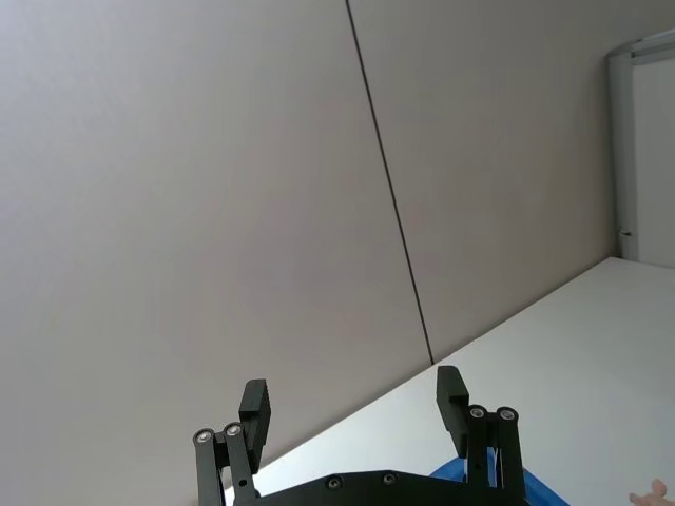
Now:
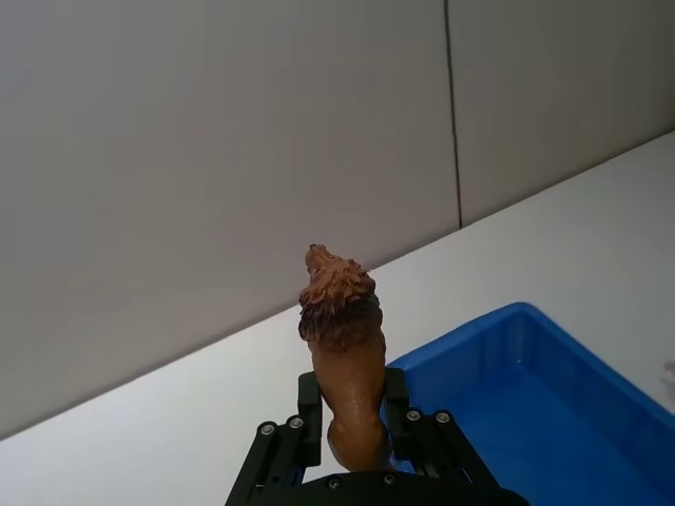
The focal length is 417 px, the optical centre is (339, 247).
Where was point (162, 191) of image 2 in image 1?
[153, 360]
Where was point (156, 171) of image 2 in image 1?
[148, 343]
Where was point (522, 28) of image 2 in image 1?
[458, 194]
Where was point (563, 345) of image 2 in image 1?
[528, 486]
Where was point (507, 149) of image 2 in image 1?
[464, 289]
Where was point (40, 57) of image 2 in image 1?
[58, 261]
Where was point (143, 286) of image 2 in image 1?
[130, 453]
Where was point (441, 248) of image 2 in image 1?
[416, 387]
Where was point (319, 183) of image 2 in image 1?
[296, 339]
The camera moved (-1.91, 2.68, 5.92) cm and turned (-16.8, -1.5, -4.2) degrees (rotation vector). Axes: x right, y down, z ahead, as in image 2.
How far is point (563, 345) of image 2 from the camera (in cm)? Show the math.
In image 1: (528, 486)
Lens distortion: small
With the camera's turn undone = (528, 486) rotated by (16.8, 1.5, 4.2) degrees = (507, 357)
Disparity in x = 507 - 563 = -56 px
Pixels from centre = 507 - 339 = 168 px
Depth = (focal length × move right - pixels from centre × move ahead) / disparity = (417 × (-1.91) - 168 × 5.92) / (-56) = (-796.47 - 994.56) / (-56) = -1791.03 / (-56) = 32.0 cm
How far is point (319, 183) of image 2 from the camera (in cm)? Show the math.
In image 1: (296, 339)
Lens distortion: small
With the camera's turn undone = (296, 339) rotated by (16.8, 1.5, 4.2) degrees = (306, 212)
Disparity in y = 212 - 183 = 29 px
Pixels from centre = 212 - 247 = -35 px
Depth = (focal length × move down - pixels from centre × move ahead) / disparity = (417 × 2.68 - (-35) × 5.92) / 29 = (1117.56 - (-207.2)) / 29 = 1324.76 / 29 = 45.7 cm
